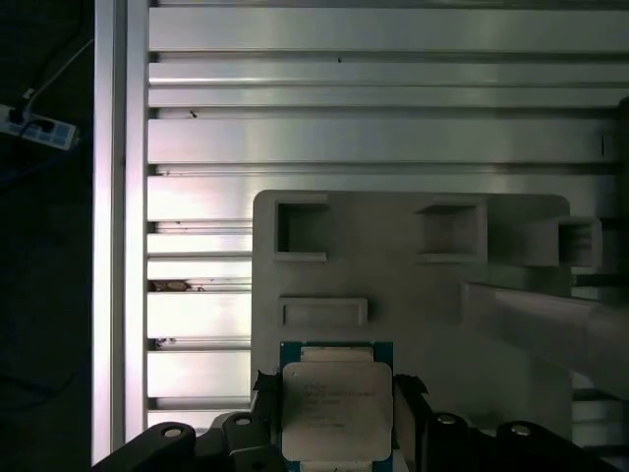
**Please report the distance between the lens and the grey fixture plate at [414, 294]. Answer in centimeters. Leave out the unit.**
26.1

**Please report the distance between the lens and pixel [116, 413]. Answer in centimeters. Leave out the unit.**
25.9

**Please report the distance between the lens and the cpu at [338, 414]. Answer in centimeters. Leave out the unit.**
14.9

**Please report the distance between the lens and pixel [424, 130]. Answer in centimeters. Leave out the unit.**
27.1

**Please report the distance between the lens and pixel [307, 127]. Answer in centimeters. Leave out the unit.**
26.9

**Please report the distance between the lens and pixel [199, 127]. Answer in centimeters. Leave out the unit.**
26.8

